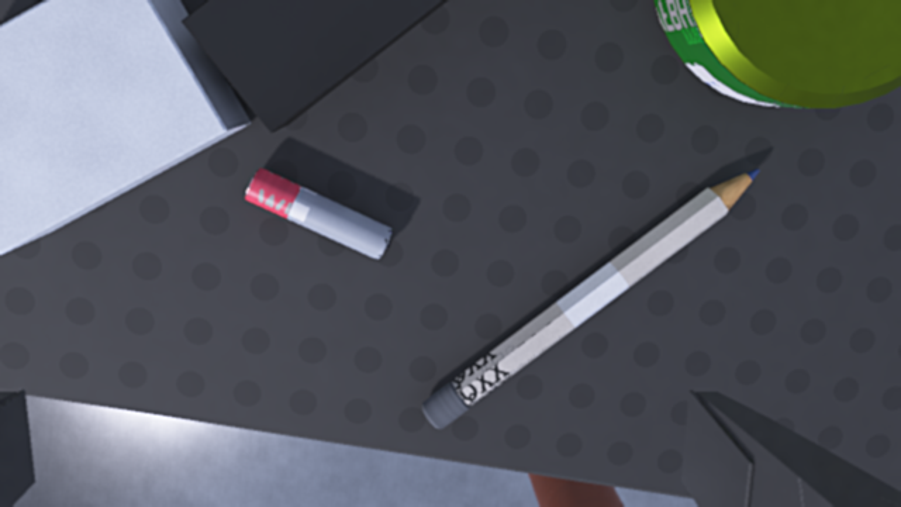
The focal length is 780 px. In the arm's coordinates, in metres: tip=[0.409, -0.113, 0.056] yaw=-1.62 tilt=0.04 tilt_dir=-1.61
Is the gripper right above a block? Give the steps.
Block: at (99, 107)
Spot straight below the gripper: (376, 259)
Error right in the picture ≈ -0.068 m
Error up in the picture ≈ 0.049 m
Picture right, in the arm's axes = (cos(yaw), sin(yaw)) = (cos(-1.62), sin(-1.62)) = (-0.049, -0.999)
Picture up, in the arm's axes = (-sin(yaw), cos(yaw)) = (0.999, -0.049)
Move = error right · picture right + error up · picture up = -0.068 · (-0.049, -0.999) + 0.049 · (0.999, -0.049) = (0.052, 0.066) m
Target = tip + move = (0.409, -0.113) + (0.052, 0.066) = (0.461, -0.047) m
Length of the move = √(0.052² + 0.066²) = 0.084 m
Lined up (within 0.02 m)? 0.084 ≥ 0.02, so no
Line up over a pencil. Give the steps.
Pencil: at (583, 300)
Spot straight below the gripper: (376, 259)
Error right in the picture ≈ 0.065 m
Error up in the picture ≈ -0.011 m
Picture right, in the arm's axes = (cos(yaw), sin(yaw)) = (cos(-1.62), sin(-1.62)) = (-0.049, -0.999)
Picture up, in the arm's axes = (-sin(yaw), cos(yaw)) = (0.999, -0.049)
Move = error right · picture right + error up · picture up = 0.065 · (-0.049, -0.999) + (-0.011) · (0.999, -0.049) = (-0.014, -0.064) m
Target = tip + move = (0.409, -0.113) + (-0.014, -0.064) = (0.395, -0.177) m
Length of the move = √((-0.014)² + (-0.064)²) = 0.066 m
Lined up before the move (within 0.02 m)? 0.066 ≥ 0.02, so no
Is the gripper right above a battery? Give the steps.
Battery: at (318, 213)
Spot straight below the gripper: (376, 259)
Error right in the picture ≈ -0.017 m
Error up in the picture ≈ 0.017 m
Picture right, in the arm's axes = (cos(yaw), sin(yaw)) = (cos(-1.62), sin(-1.62)) = (-0.049, -0.999)
Picture up, in the arm's axes = (-sin(yaw), cos(yaw)) = (0.999, -0.049)
Move = error right · picture right + error up · picture up = -0.017 · (-0.049, -0.999) + 0.017 · (0.999, -0.049) = (0.018, 0.016) m
Target = tip + move = (0.409, -0.113) + (0.018, 0.016) = (0.427, -0.097) m
Length of the move = √(0.018² + 0.016²) = 0.024 m
Lined up (within 0.02 m)? 0.024 ≥ 0.02, so no
